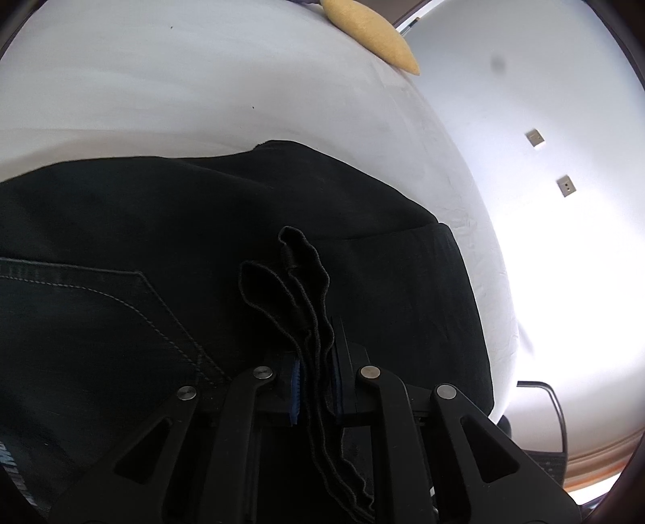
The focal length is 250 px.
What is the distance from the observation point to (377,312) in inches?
6.90

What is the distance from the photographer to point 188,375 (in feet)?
0.31

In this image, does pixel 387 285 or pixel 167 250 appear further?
pixel 387 285

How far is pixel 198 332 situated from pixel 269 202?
0.277 feet

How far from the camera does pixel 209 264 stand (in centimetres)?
11.8

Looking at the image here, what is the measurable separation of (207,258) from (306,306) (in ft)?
0.18

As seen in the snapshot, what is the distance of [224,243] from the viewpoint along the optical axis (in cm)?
12.5

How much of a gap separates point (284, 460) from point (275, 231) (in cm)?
12.7

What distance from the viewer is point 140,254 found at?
0.330 ft

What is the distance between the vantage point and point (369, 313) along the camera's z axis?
0.17m

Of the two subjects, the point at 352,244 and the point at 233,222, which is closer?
the point at 233,222

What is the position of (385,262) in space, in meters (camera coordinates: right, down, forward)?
(0.054, 0.002, 0.195)

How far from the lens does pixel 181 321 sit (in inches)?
3.99

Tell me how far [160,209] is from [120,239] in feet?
0.09

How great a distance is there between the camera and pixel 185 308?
0.10 metres

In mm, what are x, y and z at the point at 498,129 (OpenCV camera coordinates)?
(1151, -832, 1121)

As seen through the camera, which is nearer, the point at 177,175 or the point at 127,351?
the point at 127,351

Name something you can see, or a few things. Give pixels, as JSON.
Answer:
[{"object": "yellow cushion", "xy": [371, 32]}, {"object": "white bed", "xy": [201, 81]}, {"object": "stitched back pocket", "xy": [100, 298]}]
